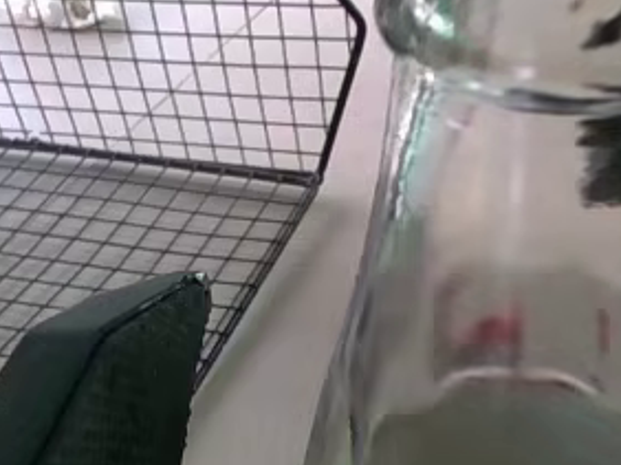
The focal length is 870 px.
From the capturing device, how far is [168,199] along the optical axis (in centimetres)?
33.6

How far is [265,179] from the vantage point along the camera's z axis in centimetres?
34.3

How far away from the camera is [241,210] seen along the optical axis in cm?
32.7

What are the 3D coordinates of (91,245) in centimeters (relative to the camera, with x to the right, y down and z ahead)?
(-7.5, 0.5, 31.7)

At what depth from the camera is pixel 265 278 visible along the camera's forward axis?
11.43 inches

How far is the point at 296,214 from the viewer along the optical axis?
318 millimetres

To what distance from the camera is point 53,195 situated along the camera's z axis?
1.142 feet

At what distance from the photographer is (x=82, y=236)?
32.1cm

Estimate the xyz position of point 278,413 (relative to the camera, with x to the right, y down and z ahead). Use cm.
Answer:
(-0.8, 4.9, 23.9)

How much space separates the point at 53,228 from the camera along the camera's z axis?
1.078 feet

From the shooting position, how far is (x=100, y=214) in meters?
0.333

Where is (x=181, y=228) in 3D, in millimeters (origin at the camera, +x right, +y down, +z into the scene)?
(-45, -1, 319)
